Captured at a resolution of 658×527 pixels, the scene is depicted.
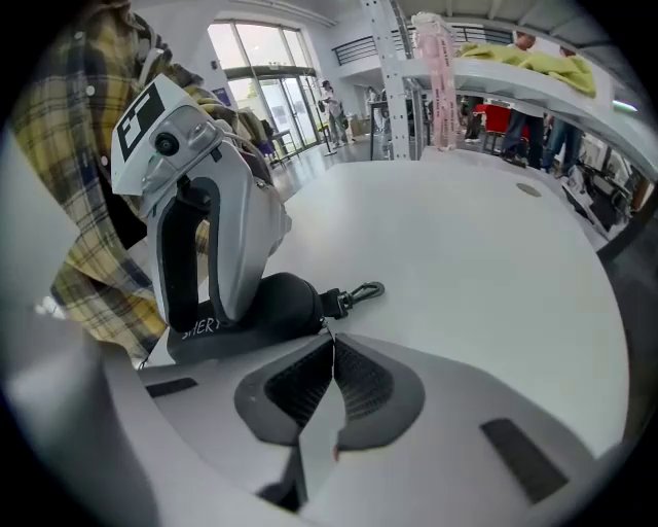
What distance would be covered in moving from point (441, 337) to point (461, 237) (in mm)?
127

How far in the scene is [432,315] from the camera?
4.57 inches

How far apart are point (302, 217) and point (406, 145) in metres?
0.420

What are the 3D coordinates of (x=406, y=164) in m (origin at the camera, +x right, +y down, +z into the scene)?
(0.199, -0.252, 0.358)

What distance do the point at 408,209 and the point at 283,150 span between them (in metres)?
4.097

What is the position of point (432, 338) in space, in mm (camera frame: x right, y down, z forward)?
(80, 65, 104)

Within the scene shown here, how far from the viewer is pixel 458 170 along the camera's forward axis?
0.276 m

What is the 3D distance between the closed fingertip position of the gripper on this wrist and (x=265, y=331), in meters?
0.043

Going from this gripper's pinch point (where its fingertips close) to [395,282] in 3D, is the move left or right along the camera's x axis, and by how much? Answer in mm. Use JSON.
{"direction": "right", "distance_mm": 70}

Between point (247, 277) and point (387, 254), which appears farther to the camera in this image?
point (387, 254)

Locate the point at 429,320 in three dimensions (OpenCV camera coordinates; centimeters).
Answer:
(8.2, 5.4, 11.4)

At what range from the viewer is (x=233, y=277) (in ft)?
0.300

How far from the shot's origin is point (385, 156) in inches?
73.01

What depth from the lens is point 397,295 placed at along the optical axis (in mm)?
139

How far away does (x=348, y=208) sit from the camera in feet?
0.875

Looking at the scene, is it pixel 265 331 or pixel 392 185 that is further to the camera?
pixel 392 185

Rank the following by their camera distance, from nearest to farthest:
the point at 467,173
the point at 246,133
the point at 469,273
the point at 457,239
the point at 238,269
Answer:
1. the point at 238,269
2. the point at 469,273
3. the point at 457,239
4. the point at 467,173
5. the point at 246,133

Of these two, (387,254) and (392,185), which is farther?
(392,185)

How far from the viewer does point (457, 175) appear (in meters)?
0.261

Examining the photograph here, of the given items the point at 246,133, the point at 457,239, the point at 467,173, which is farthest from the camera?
the point at 246,133

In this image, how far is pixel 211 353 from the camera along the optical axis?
0.344ft

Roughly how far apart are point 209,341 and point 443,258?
0.243m

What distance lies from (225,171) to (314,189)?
0.300 m

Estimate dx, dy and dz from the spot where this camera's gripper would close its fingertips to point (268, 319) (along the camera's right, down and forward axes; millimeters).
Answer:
(-40, -7, -1)

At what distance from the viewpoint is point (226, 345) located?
0.339ft

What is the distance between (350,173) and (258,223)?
0.365 metres
